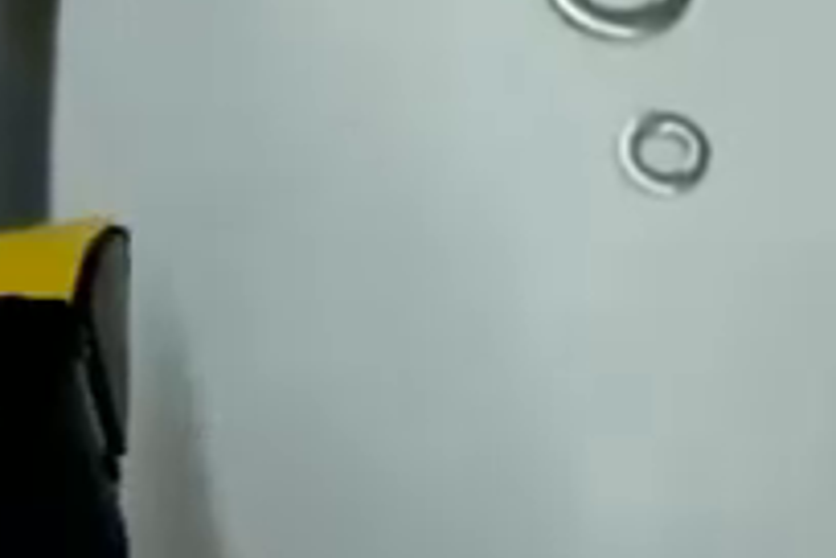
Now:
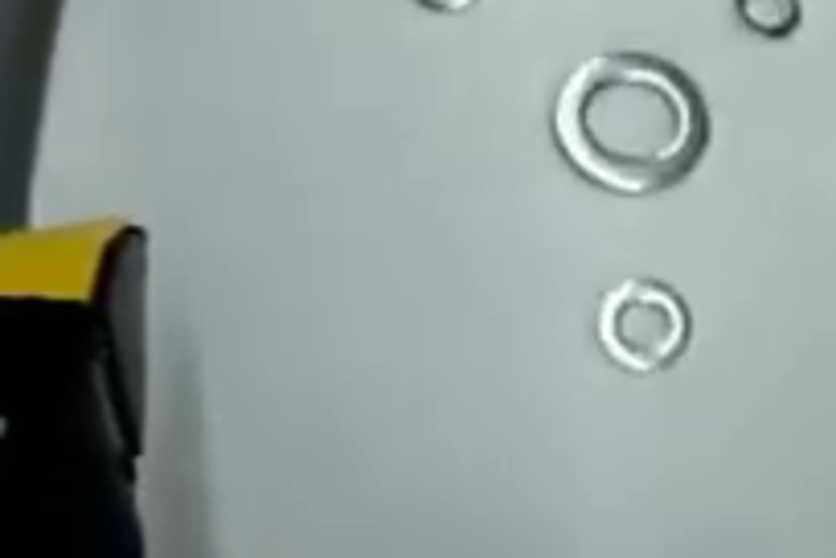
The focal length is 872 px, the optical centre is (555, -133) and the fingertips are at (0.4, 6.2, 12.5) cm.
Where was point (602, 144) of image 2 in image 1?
[593, 1]
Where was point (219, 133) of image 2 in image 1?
[228, 44]
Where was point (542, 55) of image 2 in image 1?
out of view
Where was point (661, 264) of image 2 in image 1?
[668, 99]
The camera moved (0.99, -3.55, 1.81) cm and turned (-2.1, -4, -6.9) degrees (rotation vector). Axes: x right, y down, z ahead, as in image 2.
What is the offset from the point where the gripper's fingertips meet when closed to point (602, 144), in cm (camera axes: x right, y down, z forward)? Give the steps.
Same point in image 1: (593, 1)
Lens distortion: small
Without the rotation = (593, 1) rotated by (2.1, 4, 6.9) degrees = (639, -24)
Parallax in y = -24 − 144 = -168 px
Pixels from centre = -24 − (-133) = 109 px
Depth = (focal length × move down − pixels from centre × move ahead) ÷ parallax = (872 × (-3.55) − 109 × 1.81) ÷ (-168) = (-3095.6 − 197.29) ÷ (-168) = -3292.89 ÷ (-168) = 19.6 cm
Right of the camera ≈ 1.1 cm
Down from the camera ≈ 6.5 cm
From the fingertips = (right, down, depth) − fingertips = (1.1, 6.5, 19.6) − (0.4, 6.2, 12.5) = (0.7, 0.3, 7.1) cm
Would the fingertips close on that exact spot? no
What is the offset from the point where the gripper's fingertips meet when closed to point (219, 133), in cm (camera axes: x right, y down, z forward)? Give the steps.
Same point in image 1: (228, 44)
Lens distortion: too large to triangulate
Estimated depth ≈ 18.3 cm
Right of the camera ≈ -7.7 cm
Down from the camera ≈ 6.1 cm
From the fingertips = (right, down, depth) − fingertips = (-7.7, 6.1, 18.3) − (0.4, 6.2, 12.5) = (-8.1, -0.1, 5.8) cm
Would the fingertips close on that exact spot? no
